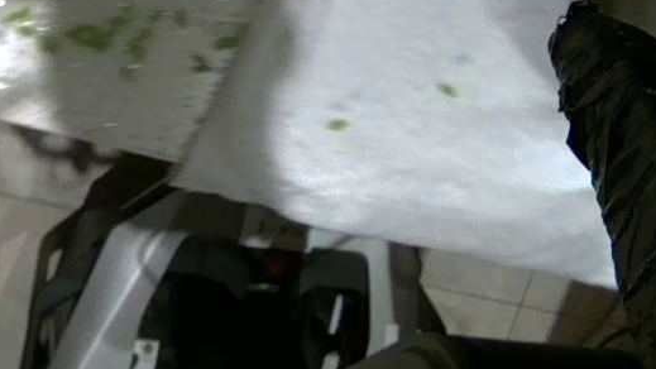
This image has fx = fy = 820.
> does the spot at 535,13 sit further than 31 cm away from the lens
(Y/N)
Y
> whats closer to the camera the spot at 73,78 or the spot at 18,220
the spot at 73,78
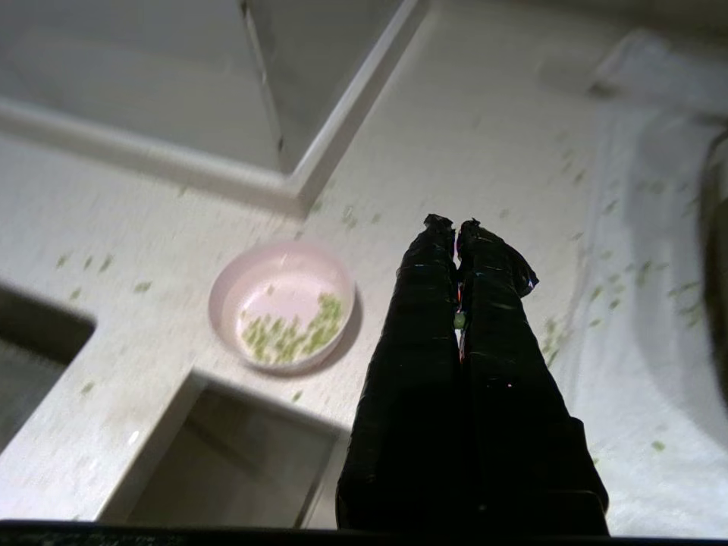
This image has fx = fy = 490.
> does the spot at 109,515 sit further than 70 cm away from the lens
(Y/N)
N
